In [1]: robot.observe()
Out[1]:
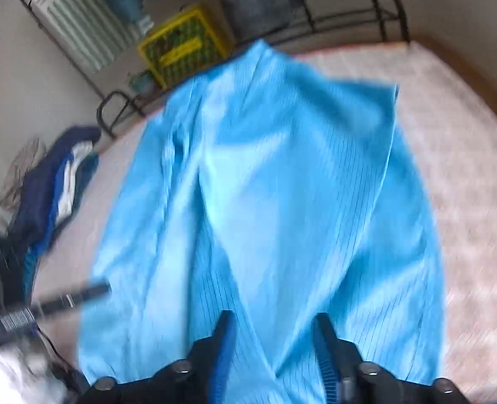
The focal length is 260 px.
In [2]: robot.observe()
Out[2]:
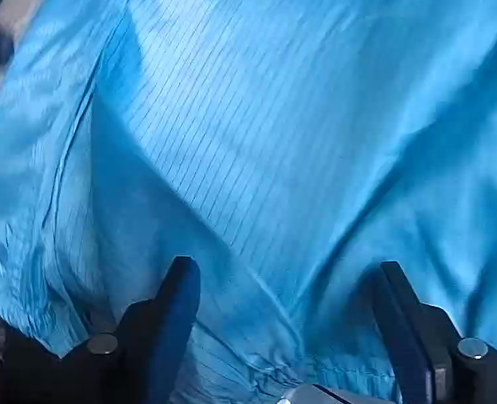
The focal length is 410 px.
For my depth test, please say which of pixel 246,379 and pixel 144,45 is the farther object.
I think pixel 144,45.
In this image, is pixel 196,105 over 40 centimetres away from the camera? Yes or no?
no
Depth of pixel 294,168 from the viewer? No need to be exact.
16 centimetres, roughly.
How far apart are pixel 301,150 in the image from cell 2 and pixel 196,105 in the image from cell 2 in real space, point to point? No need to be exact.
Straight line: 6 centimetres.
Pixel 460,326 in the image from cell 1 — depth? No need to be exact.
The depth is 13 centimetres.
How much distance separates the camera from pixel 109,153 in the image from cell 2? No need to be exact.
I'd estimate 20 centimetres.
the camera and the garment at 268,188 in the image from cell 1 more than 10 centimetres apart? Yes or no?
yes
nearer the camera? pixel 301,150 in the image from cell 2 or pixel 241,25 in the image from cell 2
It's pixel 301,150 in the image from cell 2.
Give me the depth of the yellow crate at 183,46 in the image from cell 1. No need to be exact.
I'd estimate 94 centimetres.
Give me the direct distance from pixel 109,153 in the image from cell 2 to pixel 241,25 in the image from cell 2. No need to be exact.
Somewhere around 10 centimetres.
